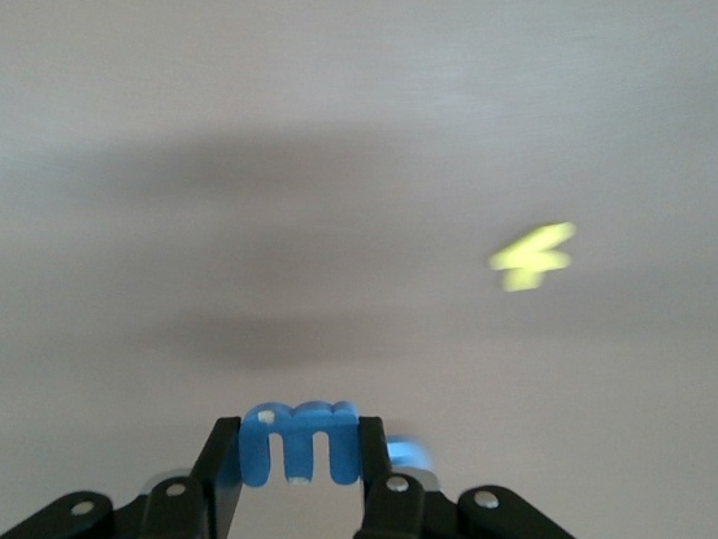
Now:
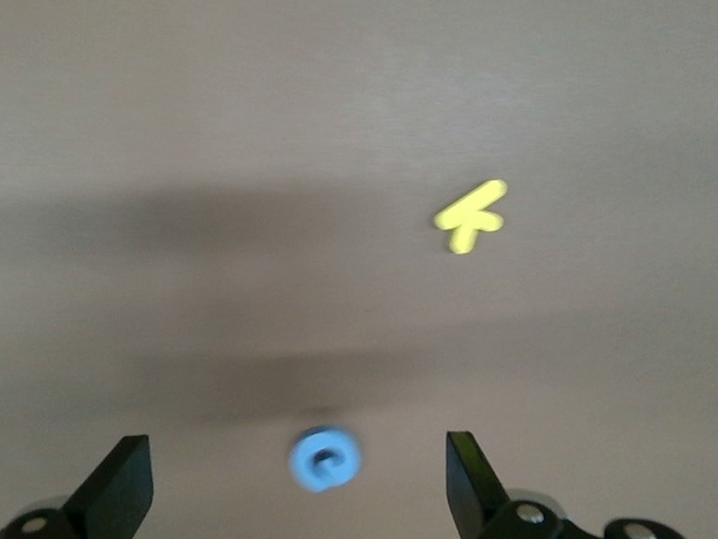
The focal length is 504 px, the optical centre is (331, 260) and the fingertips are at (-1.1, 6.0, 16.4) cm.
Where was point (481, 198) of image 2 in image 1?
[542, 239]
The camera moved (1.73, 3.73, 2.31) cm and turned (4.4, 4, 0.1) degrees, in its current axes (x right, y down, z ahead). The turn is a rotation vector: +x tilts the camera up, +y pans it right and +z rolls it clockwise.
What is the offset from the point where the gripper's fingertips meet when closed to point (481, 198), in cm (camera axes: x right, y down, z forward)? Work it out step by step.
Match in image 1: (542, 239)
Lens distortion: small
Without the rotation = (542, 239) rotated by (-4.4, -4, -0.1) degrees = (502, 277)
Shift in y = 277 − 198 = 79 px
Pixels from centre = 277 − 260 = 17 px
Depth = (focal length × move down − pixels from centre × move ahead) ÷ shift = (504 × 3.73 − 17 × 2.31) ÷ 79 = (1879.92 − 39.27) ÷ 79 = 1840.65 ÷ 79 = 23.3 cm
Right of the camera = (x − centre x) × depth ÷ focal length = (481 − 331) × 23.3 ÷ 504 = 6.9 cm
Down from the camera = (y − centre y) × depth ÷ focal length = (198 − 260) × 23.3 ÷ 504 = -2.9 cm
From the fingertips = (right, down, depth) − fingertips = (6.9, -2.9, 23.3) − (-1.1, 6.0, 16.4) = (8.0, -8.9, 6.9) cm
Is that point where the fingertips would close? no
